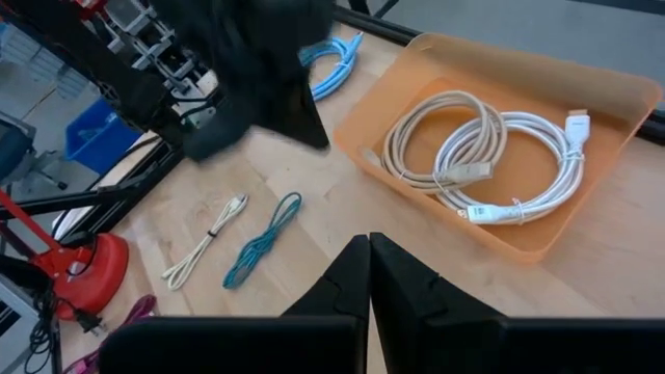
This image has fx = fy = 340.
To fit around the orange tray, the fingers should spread 26.1 cm.
